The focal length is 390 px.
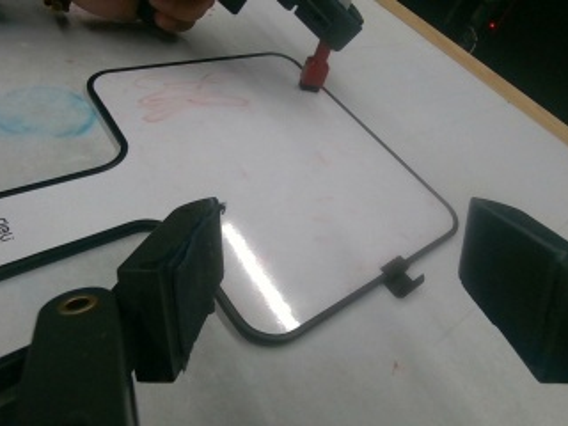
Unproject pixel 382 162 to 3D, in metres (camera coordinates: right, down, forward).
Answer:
(0.067, -0.034, 0.259)

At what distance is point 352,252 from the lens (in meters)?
0.202

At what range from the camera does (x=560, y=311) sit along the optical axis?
6.5 cm

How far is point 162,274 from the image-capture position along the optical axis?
67 millimetres

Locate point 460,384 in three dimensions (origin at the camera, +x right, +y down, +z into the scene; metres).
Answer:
(0.081, 0.079, 0.172)

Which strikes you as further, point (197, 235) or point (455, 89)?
point (455, 89)

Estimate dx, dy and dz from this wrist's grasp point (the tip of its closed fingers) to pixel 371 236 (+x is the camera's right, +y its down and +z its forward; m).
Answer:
(0.032, 0.007, 0.101)

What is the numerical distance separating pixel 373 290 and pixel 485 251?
0.110 metres

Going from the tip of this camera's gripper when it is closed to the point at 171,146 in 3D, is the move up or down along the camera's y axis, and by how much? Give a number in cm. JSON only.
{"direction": "up", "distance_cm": 4.4}

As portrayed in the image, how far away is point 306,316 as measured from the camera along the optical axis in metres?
0.172

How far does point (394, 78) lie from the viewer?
1.152 ft

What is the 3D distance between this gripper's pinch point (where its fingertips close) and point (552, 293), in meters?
0.056

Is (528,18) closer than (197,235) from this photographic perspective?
No

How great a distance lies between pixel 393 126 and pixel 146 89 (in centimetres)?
17.9

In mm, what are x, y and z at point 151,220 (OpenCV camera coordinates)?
(-62, 4, 186)

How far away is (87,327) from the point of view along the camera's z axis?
0.061 meters

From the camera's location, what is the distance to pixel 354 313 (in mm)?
183

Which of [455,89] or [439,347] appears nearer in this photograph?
[439,347]

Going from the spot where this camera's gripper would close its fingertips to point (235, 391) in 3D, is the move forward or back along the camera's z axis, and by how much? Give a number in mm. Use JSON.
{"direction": "forward", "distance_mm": 38}

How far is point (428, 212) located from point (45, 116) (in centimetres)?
22.8

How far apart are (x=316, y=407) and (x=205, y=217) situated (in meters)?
0.103

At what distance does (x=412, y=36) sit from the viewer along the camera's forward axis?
1.409 feet

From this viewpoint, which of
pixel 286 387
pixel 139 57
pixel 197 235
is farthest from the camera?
pixel 139 57

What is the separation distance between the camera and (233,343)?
0.527 ft

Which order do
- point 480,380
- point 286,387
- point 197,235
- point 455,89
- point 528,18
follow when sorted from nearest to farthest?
point 197,235 → point 286,387 → point 480,380 → point 455,89 → point 528,18

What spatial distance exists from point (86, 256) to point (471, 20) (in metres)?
1.964

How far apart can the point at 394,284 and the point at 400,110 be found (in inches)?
6.97
